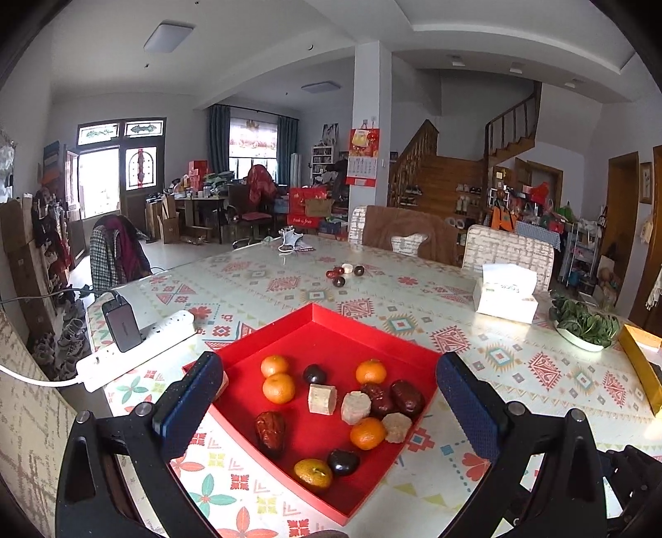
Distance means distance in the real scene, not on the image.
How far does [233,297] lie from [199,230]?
149.97 inches

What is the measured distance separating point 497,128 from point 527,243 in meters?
4.498

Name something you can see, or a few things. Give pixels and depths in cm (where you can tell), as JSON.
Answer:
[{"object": "tissue box", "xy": [506, 296], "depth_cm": 42.3}, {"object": "white power strip", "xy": [137, 348], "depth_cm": 27.3}, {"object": "red tray", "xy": [331, 344], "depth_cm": 36.5}, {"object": "yellow box", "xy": [641, 364]}]

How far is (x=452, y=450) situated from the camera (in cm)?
19.3

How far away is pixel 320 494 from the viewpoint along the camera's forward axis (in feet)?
0.515

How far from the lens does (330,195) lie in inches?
116.53

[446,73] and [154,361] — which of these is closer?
[154,361]

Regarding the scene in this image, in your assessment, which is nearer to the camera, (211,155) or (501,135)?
(501,135)

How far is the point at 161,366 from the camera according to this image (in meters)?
0.284

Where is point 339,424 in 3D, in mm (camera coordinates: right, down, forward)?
(10, 150, 232)

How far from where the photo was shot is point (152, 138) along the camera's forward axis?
357.5 cm

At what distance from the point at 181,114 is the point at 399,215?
557.2cm

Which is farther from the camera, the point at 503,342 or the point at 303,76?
the point at 303,76

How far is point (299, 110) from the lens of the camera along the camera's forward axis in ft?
20.495

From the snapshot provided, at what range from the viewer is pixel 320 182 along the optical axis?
305.2 centimetres

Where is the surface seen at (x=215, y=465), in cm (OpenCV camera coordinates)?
(-10.6, 17.3, 17.2)

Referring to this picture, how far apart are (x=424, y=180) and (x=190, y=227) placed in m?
4.000

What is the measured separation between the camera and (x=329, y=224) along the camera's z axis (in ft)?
9.295
